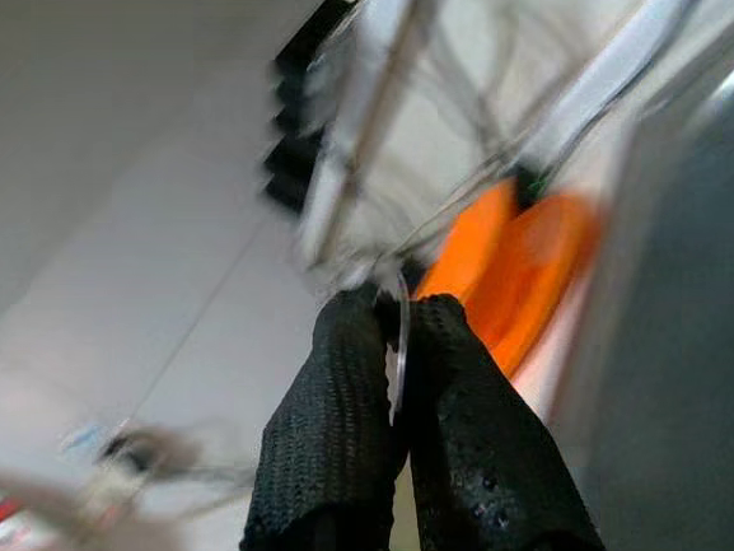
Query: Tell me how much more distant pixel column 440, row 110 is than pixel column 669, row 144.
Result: ~22.7 cm
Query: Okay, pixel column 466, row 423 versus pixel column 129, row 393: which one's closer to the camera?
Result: Pixel column 466, row 423
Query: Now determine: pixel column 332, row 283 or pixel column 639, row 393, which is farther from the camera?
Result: Pixel column 332, row 283
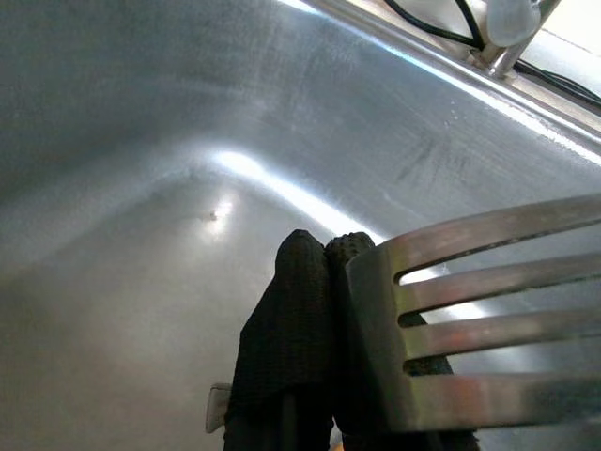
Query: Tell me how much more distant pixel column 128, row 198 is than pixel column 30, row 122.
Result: ~8.5 cm
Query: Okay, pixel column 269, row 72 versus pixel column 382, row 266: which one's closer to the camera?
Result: Pixel column 382, row 266
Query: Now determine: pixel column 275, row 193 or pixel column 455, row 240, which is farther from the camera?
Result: Pixel column 275, row 193
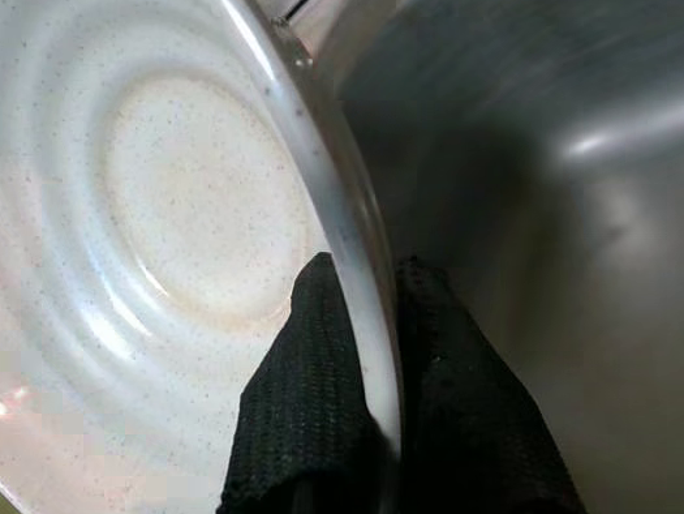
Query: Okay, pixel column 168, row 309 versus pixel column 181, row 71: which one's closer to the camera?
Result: Pixel column 181, row 71
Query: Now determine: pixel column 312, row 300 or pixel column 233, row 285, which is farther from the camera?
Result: Pixel column 233, row 285
